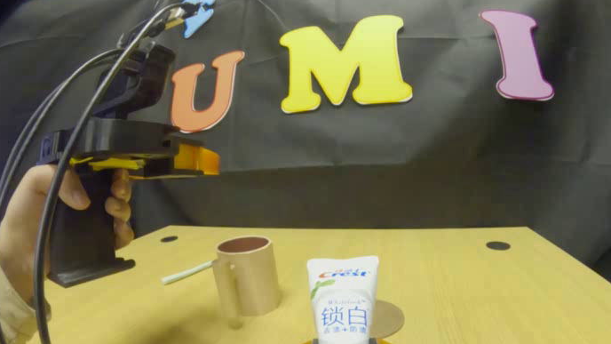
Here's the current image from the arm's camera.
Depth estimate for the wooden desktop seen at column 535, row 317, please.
22.0 cm
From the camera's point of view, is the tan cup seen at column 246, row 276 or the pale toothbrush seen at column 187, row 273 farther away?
The pale toothbrush
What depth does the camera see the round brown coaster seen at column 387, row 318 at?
29.6 cm
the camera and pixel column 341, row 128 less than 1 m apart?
Yes
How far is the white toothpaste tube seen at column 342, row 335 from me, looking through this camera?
11.4 cm
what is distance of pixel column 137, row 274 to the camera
49.3 cm
